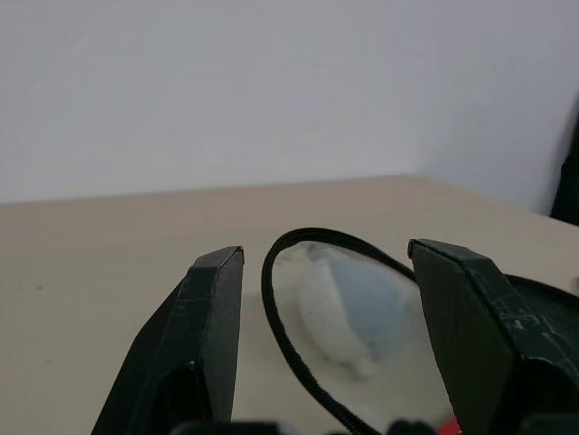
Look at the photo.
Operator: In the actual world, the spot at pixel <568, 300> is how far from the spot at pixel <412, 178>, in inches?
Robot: 19.4
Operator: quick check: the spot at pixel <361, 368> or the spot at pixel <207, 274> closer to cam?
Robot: spot at pixel <207, 274>
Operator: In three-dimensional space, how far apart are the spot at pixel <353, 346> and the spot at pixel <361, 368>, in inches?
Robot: 1.0
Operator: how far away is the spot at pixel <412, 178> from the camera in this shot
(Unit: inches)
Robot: 33.2
